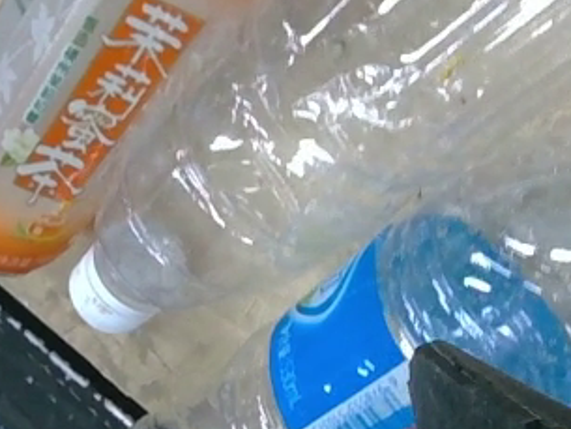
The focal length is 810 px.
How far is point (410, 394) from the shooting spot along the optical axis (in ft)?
0.515

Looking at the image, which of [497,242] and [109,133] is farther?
[109,133]

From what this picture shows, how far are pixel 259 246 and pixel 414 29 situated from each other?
73 mm

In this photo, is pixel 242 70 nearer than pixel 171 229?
Yes

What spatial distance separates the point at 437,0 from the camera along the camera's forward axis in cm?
16.1

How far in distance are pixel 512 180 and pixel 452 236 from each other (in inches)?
0.68

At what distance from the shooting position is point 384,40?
16.8 cm

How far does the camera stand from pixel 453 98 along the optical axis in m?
0.170

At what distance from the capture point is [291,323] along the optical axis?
0.195 metres

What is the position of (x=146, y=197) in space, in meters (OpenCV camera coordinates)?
(-0.037, -0.004, 0.212)

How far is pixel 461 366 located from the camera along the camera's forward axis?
0.130 m

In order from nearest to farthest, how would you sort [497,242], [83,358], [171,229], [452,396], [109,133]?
1. [452,396]
2. [497,242]
3. [171,229]
4. [109,133]
5. [83,358]

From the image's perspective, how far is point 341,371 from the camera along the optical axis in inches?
6.88

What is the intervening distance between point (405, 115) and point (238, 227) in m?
0.056

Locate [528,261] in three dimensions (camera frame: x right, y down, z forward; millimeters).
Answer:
(49, 10, 174)

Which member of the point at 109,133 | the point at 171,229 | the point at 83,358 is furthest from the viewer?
the point at 83,358

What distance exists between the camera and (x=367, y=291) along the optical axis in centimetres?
17.6

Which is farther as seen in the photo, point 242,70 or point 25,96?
point 25,96

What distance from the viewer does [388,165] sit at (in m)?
0.183

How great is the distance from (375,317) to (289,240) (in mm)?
44

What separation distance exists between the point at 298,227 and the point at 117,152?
6.6cm

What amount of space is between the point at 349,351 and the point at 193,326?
0.407 ft

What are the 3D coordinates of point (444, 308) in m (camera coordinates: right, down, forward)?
(0.032, 0.019, 0.168)
